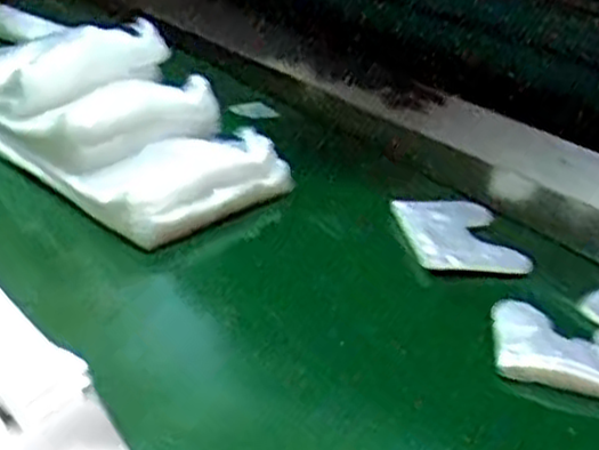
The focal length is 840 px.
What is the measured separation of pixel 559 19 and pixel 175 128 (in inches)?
15.19

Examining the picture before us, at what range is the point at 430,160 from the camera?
911 mm

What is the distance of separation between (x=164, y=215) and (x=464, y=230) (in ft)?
0.905

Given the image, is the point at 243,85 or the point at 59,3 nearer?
the point at 243,85

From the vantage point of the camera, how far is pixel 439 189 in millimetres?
938

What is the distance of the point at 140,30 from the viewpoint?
88.4 cm

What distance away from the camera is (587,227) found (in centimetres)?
77.9

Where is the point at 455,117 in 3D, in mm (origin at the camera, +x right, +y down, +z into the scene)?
(156, -107, 853)

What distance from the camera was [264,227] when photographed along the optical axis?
2.626 ft

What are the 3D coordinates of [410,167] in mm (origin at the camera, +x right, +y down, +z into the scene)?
(124, -64, 951)

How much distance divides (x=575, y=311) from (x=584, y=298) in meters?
0.025

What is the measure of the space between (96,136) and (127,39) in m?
0.155

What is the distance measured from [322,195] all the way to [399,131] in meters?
0.151

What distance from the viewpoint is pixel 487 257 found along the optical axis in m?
0.755

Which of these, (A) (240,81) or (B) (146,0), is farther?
(B) (146,0)

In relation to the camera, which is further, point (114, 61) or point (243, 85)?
point (243, 85)

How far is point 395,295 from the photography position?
29.45 inches

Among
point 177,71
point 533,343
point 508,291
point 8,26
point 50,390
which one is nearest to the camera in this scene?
point 50,390

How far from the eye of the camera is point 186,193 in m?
0.737

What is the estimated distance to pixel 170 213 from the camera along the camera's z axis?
72.1 cm

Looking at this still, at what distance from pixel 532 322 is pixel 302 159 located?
18.36 inches

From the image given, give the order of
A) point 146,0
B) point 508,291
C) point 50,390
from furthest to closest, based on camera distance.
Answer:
point 146,0 → point 508,291 → point 50,390

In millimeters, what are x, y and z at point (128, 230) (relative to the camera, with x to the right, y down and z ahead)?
(-146, 4, 713)
